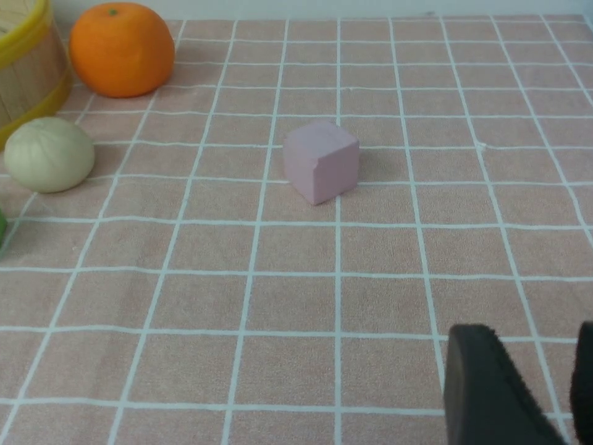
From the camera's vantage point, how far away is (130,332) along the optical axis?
25.6 cm

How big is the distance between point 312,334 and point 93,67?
0.817 ft

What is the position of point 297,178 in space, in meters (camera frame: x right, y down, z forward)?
(0.001, -0.025, 0.321)

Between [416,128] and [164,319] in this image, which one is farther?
[416,128]

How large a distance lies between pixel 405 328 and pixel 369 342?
0.061 feet

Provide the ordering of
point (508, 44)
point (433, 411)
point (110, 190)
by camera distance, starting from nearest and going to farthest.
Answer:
point (433, 411)
point (110, 190)
point (508, 44)

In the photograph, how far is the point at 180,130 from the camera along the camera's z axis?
37.8 cm

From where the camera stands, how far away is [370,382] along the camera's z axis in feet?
0.770

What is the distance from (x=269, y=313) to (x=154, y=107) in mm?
206

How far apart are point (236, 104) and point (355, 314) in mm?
204

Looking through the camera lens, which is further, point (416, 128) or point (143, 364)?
point (416, 128)

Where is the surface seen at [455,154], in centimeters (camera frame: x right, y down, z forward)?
(10.0, -4.3, 35.3)

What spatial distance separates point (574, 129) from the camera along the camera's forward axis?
37.3 centimetres

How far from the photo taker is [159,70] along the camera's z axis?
403mm

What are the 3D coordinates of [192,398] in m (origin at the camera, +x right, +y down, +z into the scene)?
(-0.043, 0.073, 0.231)

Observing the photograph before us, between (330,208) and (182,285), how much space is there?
9.5 centimetres

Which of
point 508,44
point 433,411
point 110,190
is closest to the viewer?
point 433,411

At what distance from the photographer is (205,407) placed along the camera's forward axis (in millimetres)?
228

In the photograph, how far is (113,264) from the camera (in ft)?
0.944

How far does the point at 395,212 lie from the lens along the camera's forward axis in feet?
1.029

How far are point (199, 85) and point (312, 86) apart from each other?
0.279 feet

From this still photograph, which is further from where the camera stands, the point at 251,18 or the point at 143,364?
the point at 251,18

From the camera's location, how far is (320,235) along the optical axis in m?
0.301
